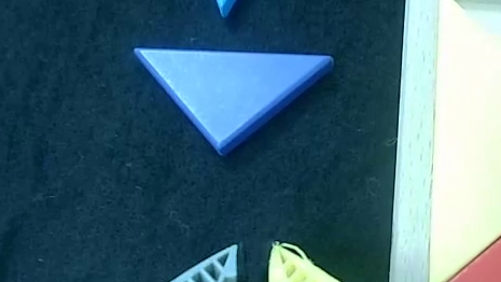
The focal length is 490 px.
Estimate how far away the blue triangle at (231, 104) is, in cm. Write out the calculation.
True span ≈ 3.2 cm
Edge pixels: (230, 151), (234, 52)
Span in pixels = √((234 − 230)² + (151 − 52)²) = 99 px
Distance = focal length × true span ÷ span in pixels = 490 × 3.2 ÷ 99 = 15.8 cm
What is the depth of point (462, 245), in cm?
14.1
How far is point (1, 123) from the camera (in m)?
0.168
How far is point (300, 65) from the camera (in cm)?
15.4
